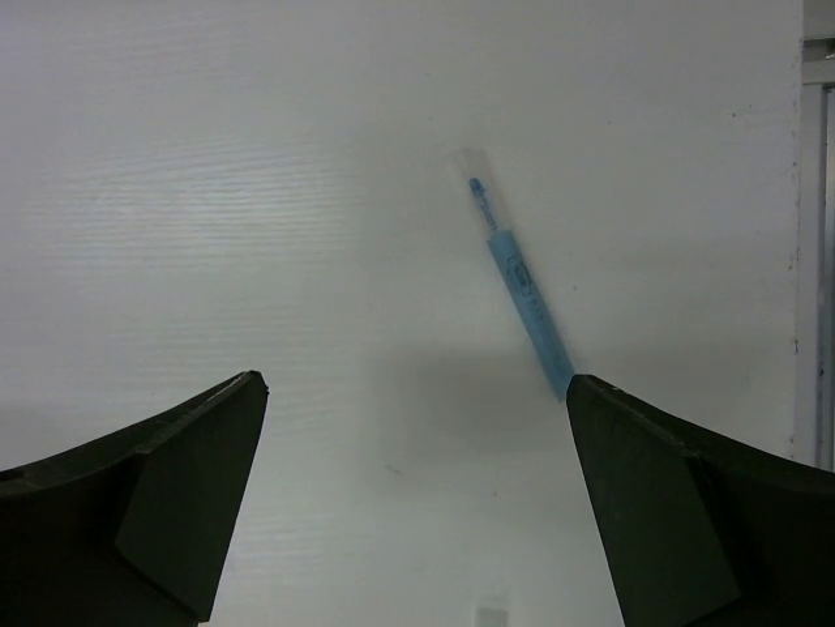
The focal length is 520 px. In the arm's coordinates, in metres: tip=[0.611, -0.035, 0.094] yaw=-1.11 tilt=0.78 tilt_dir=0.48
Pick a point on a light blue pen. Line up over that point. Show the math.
Light blue pen: at (531, 307)
Where the gripper would land: (420, 342)
Offset right in the picture ≈ 0.049 m
Offset up in the picture ≈ 0.015 m
Picture right, in the arm's axes = (cos(yaw), sin(yaw)) = (cos(-1.11), sin(-1.11)) = (0.445, -0.896)
Picture up, in the arm's axes = (-sin(yaw), cos(yaw)) = (0.896, 0.445)
Move = offset right × picture right + offset up × picture up = 0.049 × (0.445, -0.896) + 0.015 × (0.896, 0.445) = (0.035, -0.037) m
Goal = tip + move = (0.611, -0.035) + (0.035, -0.037) = (0.646, -0.072) m
Distance to move = √(0.035² + (-0.037)²) = 0.051 m
Lined up to begin with (within 0.02 m)? 0.051 ≥ 0.02, so no
